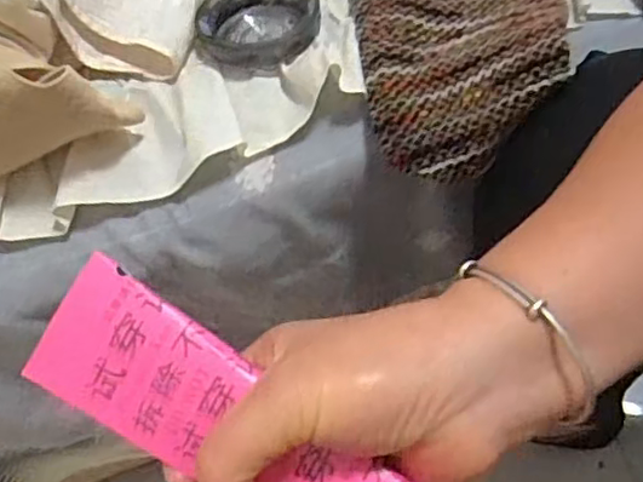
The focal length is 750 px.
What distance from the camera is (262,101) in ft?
1.453

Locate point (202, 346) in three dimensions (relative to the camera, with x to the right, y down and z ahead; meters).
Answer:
(-0.041, 0.036, 0.272)

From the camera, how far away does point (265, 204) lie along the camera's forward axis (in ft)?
1.432

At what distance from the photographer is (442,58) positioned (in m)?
0.418

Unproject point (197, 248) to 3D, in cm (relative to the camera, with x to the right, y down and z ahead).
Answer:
(-6.9, 0.4, 43.9)

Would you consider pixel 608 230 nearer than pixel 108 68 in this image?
Yes

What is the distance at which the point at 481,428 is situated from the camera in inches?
10.02

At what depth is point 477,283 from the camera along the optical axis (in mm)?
264

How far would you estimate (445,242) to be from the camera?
1.698ft

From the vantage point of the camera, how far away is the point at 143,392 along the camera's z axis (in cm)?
27.8

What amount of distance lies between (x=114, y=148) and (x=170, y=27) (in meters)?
0.084

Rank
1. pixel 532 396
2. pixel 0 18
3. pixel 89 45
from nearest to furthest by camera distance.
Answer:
pixel 532 396
pixel 0 18
pixel 89 45

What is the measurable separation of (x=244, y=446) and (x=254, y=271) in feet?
0.744

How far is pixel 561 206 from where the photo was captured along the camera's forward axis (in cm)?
29.0

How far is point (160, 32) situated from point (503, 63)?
207mm

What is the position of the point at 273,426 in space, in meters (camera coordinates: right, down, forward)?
(-0.014, 0.058, 0.245)

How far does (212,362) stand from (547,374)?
115 mm

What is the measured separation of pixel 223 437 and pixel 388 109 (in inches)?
8.71

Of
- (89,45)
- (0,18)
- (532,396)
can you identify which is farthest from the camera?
(89,45)

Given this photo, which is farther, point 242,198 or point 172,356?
point 242,198

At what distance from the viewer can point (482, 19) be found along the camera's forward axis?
430mm

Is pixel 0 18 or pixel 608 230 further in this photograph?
pixel 0 18

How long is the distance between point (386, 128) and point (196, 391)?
197 millimetres
